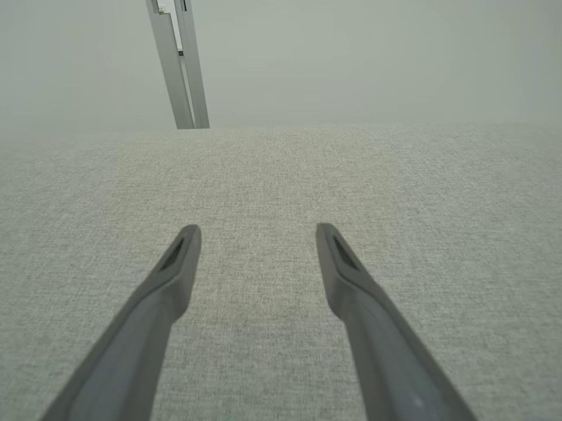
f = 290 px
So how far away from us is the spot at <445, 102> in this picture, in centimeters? I'd say 60.8cm.
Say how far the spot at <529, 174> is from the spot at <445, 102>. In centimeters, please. Best guess: 43.0cm.
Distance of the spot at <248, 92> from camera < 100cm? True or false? True.
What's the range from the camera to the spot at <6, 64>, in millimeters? I'd estimate 530mm.
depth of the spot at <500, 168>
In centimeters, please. It's 25.1cm away.
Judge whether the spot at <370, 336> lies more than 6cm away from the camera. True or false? True.
